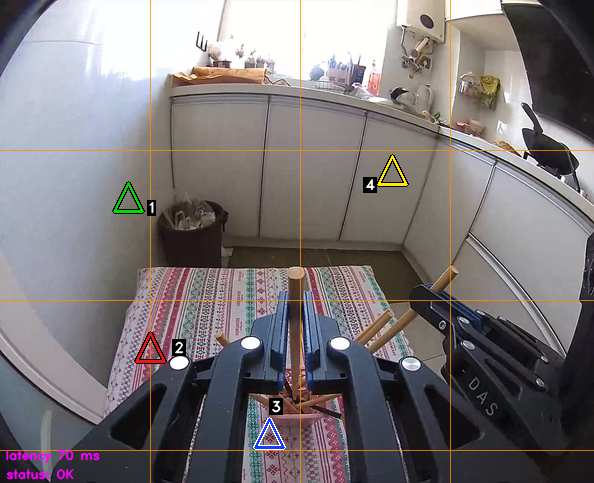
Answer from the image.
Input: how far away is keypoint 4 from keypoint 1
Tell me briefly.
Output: Just about 41.5 inches.
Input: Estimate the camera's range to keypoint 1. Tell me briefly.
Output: Approximately 20.6 inches.
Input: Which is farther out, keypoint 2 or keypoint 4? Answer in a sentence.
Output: Keypoint 4, it's more distant.
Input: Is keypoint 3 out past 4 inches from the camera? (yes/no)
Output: yes
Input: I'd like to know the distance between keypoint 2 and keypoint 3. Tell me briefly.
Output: Roughly 10.3 inches.
